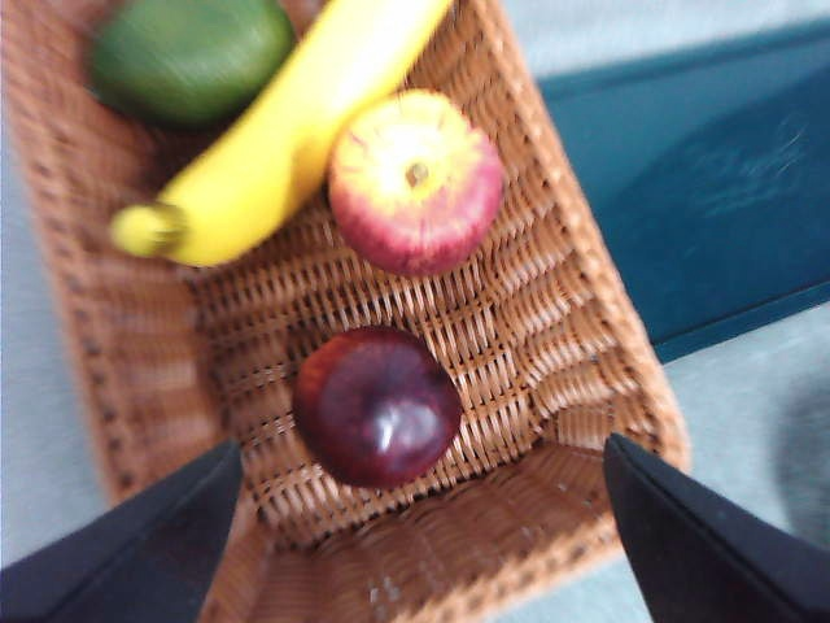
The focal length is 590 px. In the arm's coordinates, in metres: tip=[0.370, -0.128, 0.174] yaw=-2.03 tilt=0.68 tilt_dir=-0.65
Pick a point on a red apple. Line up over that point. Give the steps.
Red apple: pixel (415, 182)
Spot straight below the gripper: (394, 470)
Gap right in the picture ≈ 0.007 m
Gap up in the picture ≈ 0.104 m
Picture right, in the arm's axes = (cos(yaw), sin(yaw)) = (cos(-2.03), sin(-2.03)) = (-0.443, -0.896)
Picture up, in the arm's axes = (-sin(yaw), cos(yaw)) = (0.896, -0.443)
Move = gap right × picture right + gap up × picture up = 0.007 × (-0.443, -0.896) + 0.104 × (0.896, -0.443) = (0.090, -0.052) m
New position = tip + move = (0.370, -0.128) + (0.090, -0.052) = (0.460, -0.180) m
Length of the move = √(0.090² + (-0.052)²) = 0.104 m
Already lined up (within 0.02 m)? 0.104 ≥ 0.02, so no
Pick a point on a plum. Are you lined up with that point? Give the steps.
Plum: pixel (378, 406)
Spot straight below the gripper: (394, 470)
Gap right in the picture ≈ -0.006 m
Gap up in the picture ≈ 0.021 m
Picture right, in the arm's axes = (cos(yaw), sin(yaw)) = (cos(-2.03), sin(-2.03)) = (-0.443, -0.896)
Picture up, in the arm's axes = (-sin(yaw), cos(yaw)) = (0.896, -0.443)
Move = gap right × picture right + gap up × picture up = -0.006 × (-0.443, -0.896) + 0.021 × (0.896, -0.443) = (0.021, -0.004) m
New position = tip + move = (0.370, -0.128) + (0.021, -0.004) = (0.391, -0.132) m
Length of the move = √(0.021² + (-0.004)²) = 0.021 m
Lined up (within 0.02 m)? 0.021 ≥ 0.02, so no
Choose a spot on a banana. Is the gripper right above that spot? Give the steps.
Banana: pixel (279, 136)
Spot straight below the gripper: (394, 470)
Gap right in the picture ≈ -0.046 m
Gap up in the picture ≈ 0.128 m
Picture right, in the arm's axes = (cos(yaw), sin(yaw)) = (cos(-2.03), sin(-2.03)) = (-0.443, -0.896)
Picture up, in the arm's axes = (-sin(yaw), cos(yaw)) = (0.896, -0.443)
Move = gap right × picture right + gap up × picture up = -0.046 × (-0.443, -0.896) + 0.128 × (0.896, -0.443) = (0.135, -0.015) m
New position = tip + move = (0.370, -0.128) + (0.135, -0.015) = (0.505, -0.143) m
Length of the move = √(0.135² + (-0.015)²) = 0.136 m
Lined up (within 0.02 m)? 0.136 ≥ 0.02, so no
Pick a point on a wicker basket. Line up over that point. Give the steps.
Wicker basket: pixel (571, 299)
Spot straight below the gripper: (394, 470)
Gap right in the picture ≈ 0.075 m
Gap up in the picture ≈ 0.069 m
Picture right, in the arm's axes = (cos(yaw), sin(yaw)) = (cos(-2.03), sin(-2.03)) = (-0.443, -0.896)
Picture up, in the arm's axes = (-sin(yaw), cos(yaw)) = (0.896, -0.443)
Move = gap right × picture right + gap up × picture up = 0.075 × (-0.443, -0.896) + 0.069 × (0.896, -0.443) = (0.029, -0.098) m
New position = tip + move = (0.370, -0.128) + (0.029, -0.098) = (0.399, -0.226) m
Length of the move = √(0.029² + (-0.098)²) = 0.102 m
Already lined up (within 0.02 m)? 0.102 ≥ 0.02, so no
